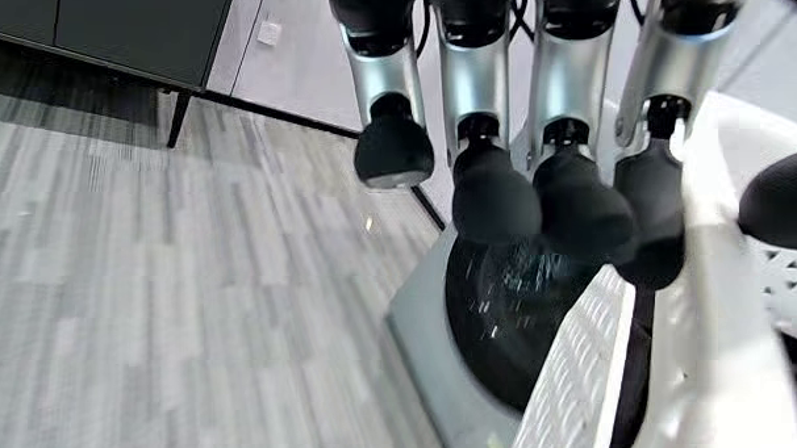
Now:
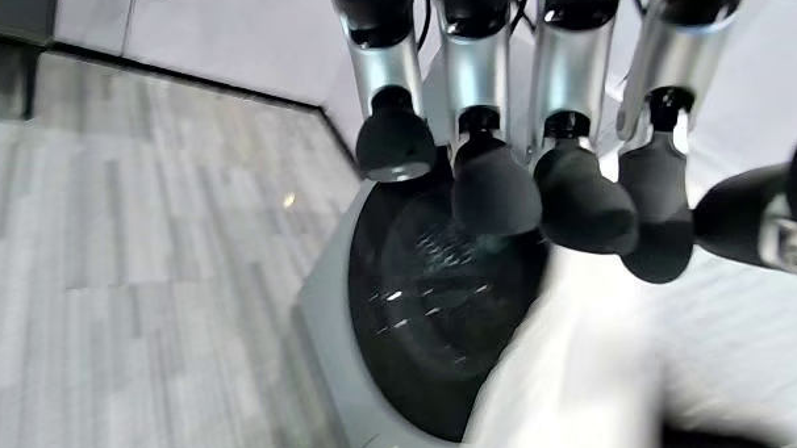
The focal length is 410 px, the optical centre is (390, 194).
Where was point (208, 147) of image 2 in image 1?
[297, 173]
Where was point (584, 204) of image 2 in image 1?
on the gripper
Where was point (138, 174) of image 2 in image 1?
[250, 195]
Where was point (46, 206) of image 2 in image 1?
[191, 221]
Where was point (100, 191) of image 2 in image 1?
[226, 209]
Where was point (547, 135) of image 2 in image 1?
on the gripper
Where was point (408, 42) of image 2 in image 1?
on the gripper
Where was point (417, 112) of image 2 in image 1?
on the gripper
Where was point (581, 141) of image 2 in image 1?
on the gripper
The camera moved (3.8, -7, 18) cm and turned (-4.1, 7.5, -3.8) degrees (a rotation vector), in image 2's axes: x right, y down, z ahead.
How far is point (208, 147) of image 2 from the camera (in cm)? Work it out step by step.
In image 1: (297, 173)
Lens distortion: small
Without the rotation = (297, 173) rotated by (4.1, -7.5, 3.8) degrees = (240, 134)
Disparity in x = 240 - 208 = 32 px
Pixels from centre = 240 - 390 = -150 px
Depth = (focal length · move right - pixels from centre · move ahead) / disparity = (410 · 3.8 - (-150) · 18) / 32 = (1558 - (-2700)) / 32 = 4258 / 32 = 133.1 cm
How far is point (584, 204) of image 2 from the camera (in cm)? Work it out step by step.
In image 1: it moves with the camera, so can't triangulate
Estimated depth ≈ 8.9 cm
